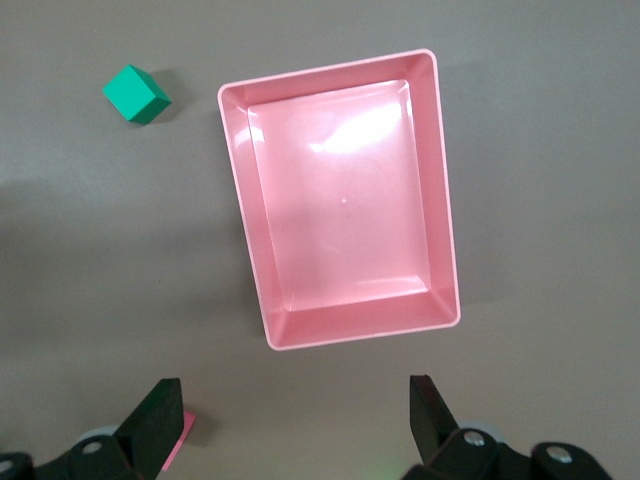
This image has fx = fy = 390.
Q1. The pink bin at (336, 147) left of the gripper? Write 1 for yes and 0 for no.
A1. 0

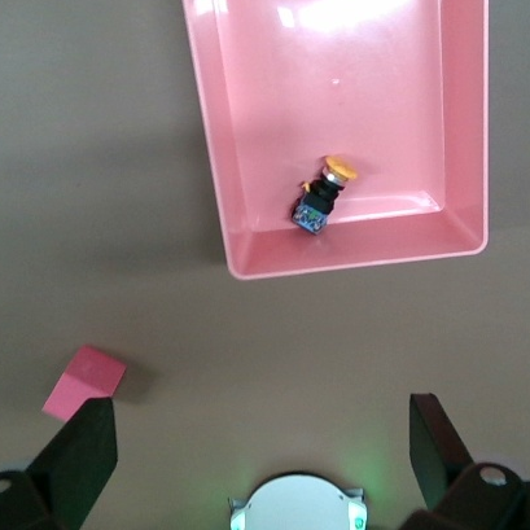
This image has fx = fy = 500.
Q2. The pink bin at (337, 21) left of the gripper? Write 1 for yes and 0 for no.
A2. 0

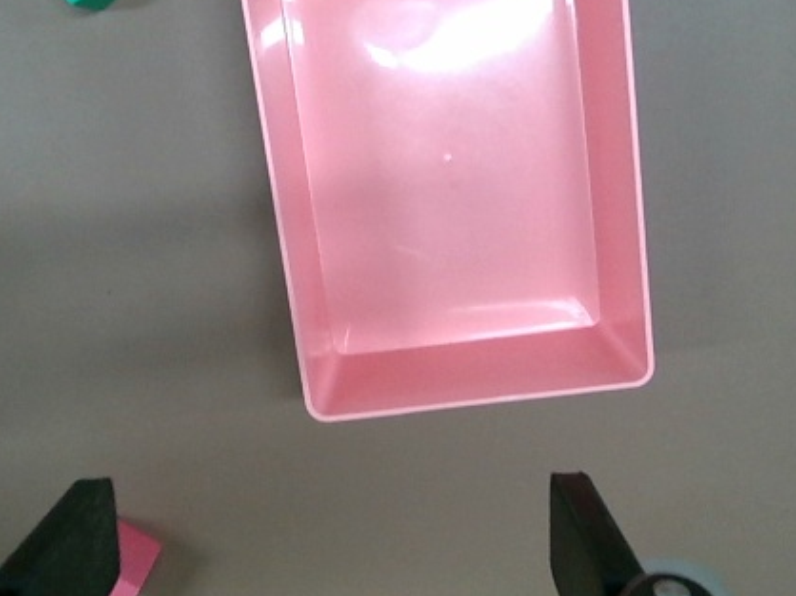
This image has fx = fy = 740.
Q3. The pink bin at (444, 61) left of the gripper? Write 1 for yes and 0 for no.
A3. 0

